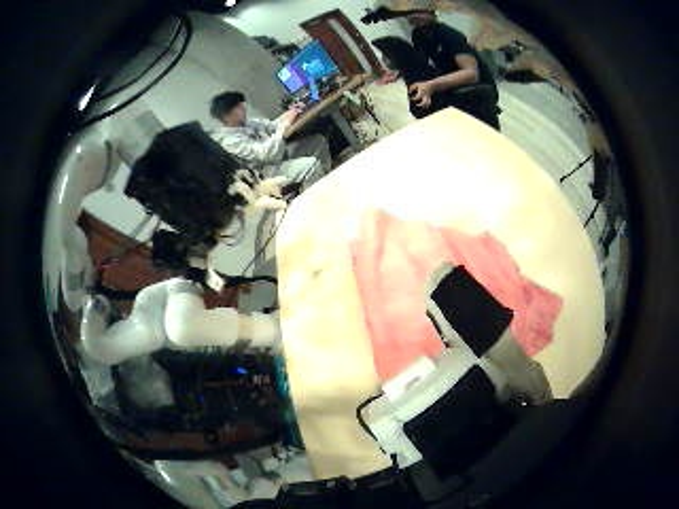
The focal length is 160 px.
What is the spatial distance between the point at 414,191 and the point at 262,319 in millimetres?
488

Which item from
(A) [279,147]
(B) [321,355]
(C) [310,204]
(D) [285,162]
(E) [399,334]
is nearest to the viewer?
(E) [399,334]

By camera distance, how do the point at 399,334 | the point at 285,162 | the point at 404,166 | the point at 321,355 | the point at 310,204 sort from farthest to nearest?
the point at 285,162
the point at 310,204
the point at 404,166
the point at 321,355
the point at 399,334

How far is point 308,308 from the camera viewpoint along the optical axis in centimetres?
36.7

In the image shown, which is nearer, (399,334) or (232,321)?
(399,334)

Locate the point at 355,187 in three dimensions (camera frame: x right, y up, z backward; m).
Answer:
(0.059, 0.174, -0.426)

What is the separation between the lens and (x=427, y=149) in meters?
0.33

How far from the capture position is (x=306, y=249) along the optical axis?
0.44 m

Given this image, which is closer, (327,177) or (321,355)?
(321,355)

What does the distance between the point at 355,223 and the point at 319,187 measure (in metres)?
0.23

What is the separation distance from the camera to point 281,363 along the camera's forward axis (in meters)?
0.40

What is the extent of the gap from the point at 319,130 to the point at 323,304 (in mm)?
1749

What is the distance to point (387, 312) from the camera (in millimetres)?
178

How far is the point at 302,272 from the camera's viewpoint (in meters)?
0.42

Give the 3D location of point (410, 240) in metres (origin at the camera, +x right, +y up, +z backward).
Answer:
(0.102, 0.013, -0.201)

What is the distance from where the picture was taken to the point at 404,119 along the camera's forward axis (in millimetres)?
1491

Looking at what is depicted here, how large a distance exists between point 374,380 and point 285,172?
1.25 meters

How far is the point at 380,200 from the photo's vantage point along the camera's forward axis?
36.2 cm

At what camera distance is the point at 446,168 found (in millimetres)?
289

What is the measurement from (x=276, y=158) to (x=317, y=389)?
50.01 inches

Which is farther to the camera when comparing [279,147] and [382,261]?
[279,147]

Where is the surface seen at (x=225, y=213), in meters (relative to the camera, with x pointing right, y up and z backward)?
(-0.138, 0.047, -0.177)

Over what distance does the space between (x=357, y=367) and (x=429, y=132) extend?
610 millimetres
